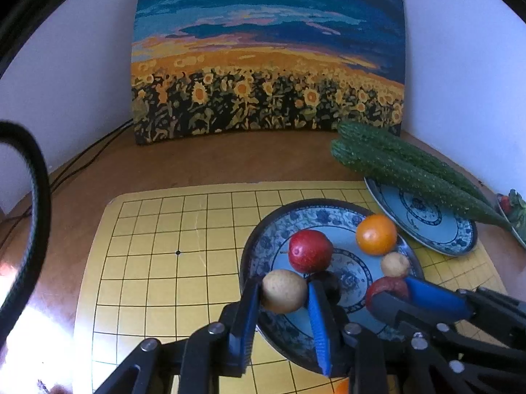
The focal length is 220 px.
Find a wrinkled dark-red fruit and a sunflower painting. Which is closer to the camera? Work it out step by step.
Wrinkled dark-red fruit: at (309, 247), depth ~ 14.5 cm
Sunflower painting: at (224, 55), depth ~ 24.1 cm
Depths: 14.5 < 24.1
Answer: wrinkled dark-red fruit
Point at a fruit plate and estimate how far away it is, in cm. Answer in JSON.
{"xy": [289, 332], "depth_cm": 13.1}
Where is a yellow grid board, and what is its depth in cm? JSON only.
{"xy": [140, 289], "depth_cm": 13.9}
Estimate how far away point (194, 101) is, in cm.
26.5
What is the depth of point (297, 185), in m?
0.238
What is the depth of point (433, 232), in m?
0.212
